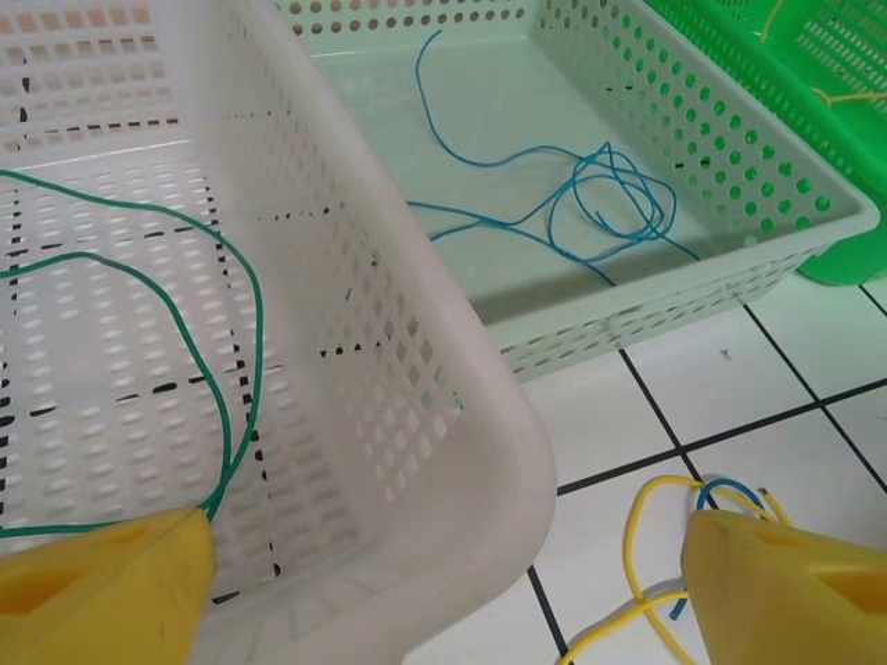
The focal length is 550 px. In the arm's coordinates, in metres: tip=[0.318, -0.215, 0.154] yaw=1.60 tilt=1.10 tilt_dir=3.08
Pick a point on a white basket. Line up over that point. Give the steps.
White basket: at (390, 502)
Where the gripper would land: (415, 589)
Error right in the picture ≈ -0.002 m
Error up in the picture ≈ 0.048 m
Picture right, in the arm's axes = (cos(yaw), sin(yaw)) = (cos(1.60), sin(1.60)) = (-0.029, 1.000)
Picture up, in the arm's axes = (-sin(yaw), cos(yaw)) = (-1.000, -0.029)
Move = error right × picture right + error up × picture up = -0.002 × (-0.029, 1.000) + 0.048 × (-1.000, -0.029) = (-0.048, -0.003) m
Target = tip + move = (0.318, -0.215) + (-0.048, -0.003) = (0.270, -0.218) m
Distance to move = √((-0.048)² + (-0.003)²) = 0.048 m
Lined up before the move (within 0.02 m)? 0.048 ≥ 0.02, so no
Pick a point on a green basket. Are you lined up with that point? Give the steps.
Green basket: at (728, 28)
Where the gripper would land: (415, 589)
Error right in the picture ≈ 0.184 m
Error up in the picture ≈ 0.329 m
Picture right, in the arm's axes = (cos(yaw), sin(yaw)) = (cos(1.60), sin(1.60)) = (-0.029, 1.000)
Picture up, in the arm's axes = (-sin(yaw), cos(yaw)) = (-1.000, -0.029)
Move = error right × picture right + error up × picture up = 0.184 × (-0.029, 1.000) + 0.329 × (-1.000, -0.029) = (-0.334, 0.174) m
Target = tip + move = (0.318, -0.215) + (-0.334, 0.174) = (-0.016, -0.041) m
Distance to move = √((-0.334)² + 0.174²) = 0.377 m
Lined up (within 0.02 m)? 0.377 ≥ 0.02, so no
